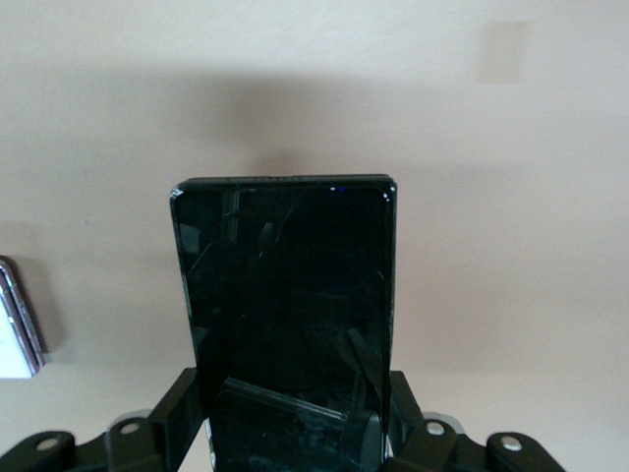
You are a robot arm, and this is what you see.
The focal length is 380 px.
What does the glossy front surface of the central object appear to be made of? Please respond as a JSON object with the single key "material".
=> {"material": "glass"}
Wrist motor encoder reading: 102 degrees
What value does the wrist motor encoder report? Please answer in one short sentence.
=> The wrist motor encoder reports 102 degrees.
How far is pixel <199, 406> from where the picture was taken?
=> 6.0 inches
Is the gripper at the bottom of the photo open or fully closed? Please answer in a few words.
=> Open, with its jaws apart
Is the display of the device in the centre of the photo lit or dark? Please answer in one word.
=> Dark
Say how far pixel <567, 432> is from the long black slab phone near <287, 306>.
=> 14.3 inches
Okay, the lavender flip phone near <18, 319> versus pixel <259, 230>: which one's closer to the camera?
=> pixel <259, 230>
